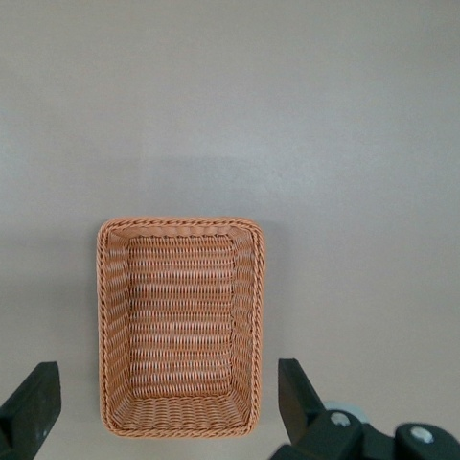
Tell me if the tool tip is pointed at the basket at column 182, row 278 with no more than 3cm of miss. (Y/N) N.
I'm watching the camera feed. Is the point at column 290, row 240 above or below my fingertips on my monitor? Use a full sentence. In the image, the point at column 290, row 240 is above the fingertips.
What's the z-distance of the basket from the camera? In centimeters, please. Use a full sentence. From the viewpoint of this photo, the basket is 59.6cm away.
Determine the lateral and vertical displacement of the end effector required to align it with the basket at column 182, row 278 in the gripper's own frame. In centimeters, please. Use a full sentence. The in-plane displacement from the gripper axis to the basket at column 182, row 278 amounts to 0.4cm left and 6.5cm down.
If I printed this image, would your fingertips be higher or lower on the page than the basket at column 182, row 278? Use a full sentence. The fingertips are lower in the image.
